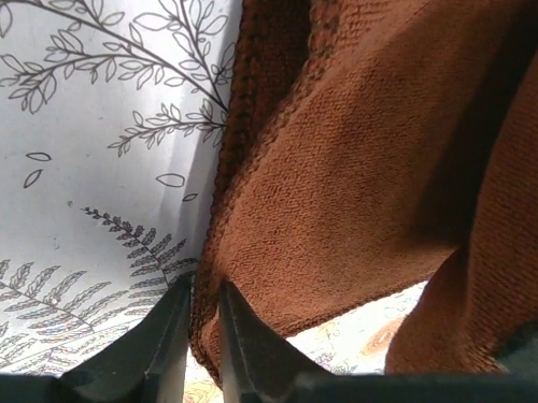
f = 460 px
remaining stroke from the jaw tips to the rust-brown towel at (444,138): 32 millimeters
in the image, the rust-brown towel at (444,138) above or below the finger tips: Above
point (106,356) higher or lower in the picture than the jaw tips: Lower
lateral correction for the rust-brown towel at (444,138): Right
